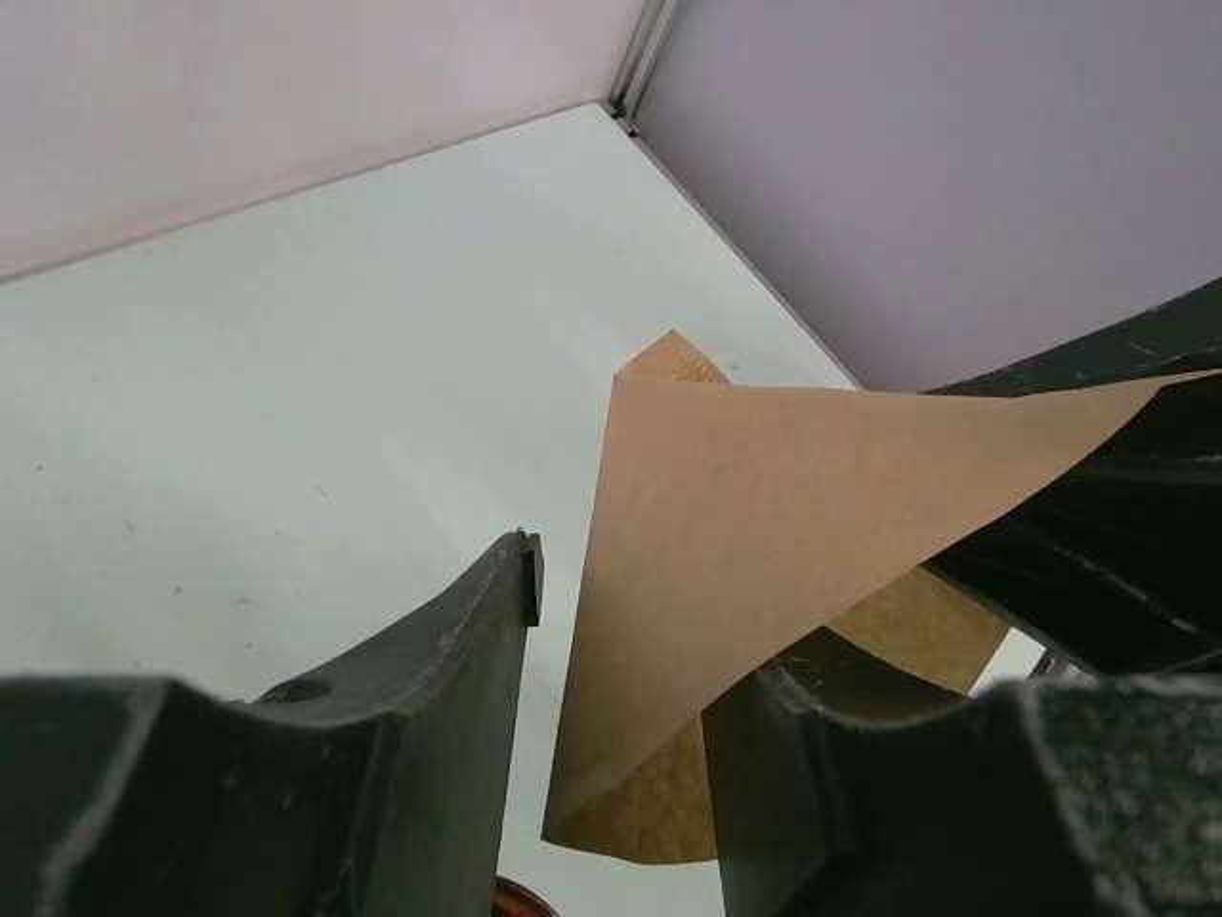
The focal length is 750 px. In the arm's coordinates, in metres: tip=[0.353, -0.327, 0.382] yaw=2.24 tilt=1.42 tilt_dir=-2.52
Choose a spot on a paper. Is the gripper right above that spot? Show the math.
Paper: pixel (757, 511)
Spot straight below the gripper: (411, 783)
Offset right in the image ≈ 0.013 m
Offset up in the image ≈ -0.006 m (measured in the arm's xy plane; from this camera angle, the point appears above the landing spot)
Image right, in the arm's axes = (cos(yaw), sin(yaw)) = (cos(2.24), sin(2.24)) = (-0.620, 0.784)
Image up, in the arm's axes = (-sin(yaw), cos(yaw)) = (-0.784, -0.620)
Move = offset right × image right + offset up × image up = 0.013 × (-0.620, 0.784) + (-0.006) × (-0.784, -0.620) = (-0.003, 0.014) m
New position = tip + move = (0.353, -0.327) + (-0.003, 0.014) = (0.350, -0.313) m
Length of the move = √((-0.003)² + 0.014²) = 0.014 m
Lined up (within 0.02 m)? 0.014 < 0.02, so yes
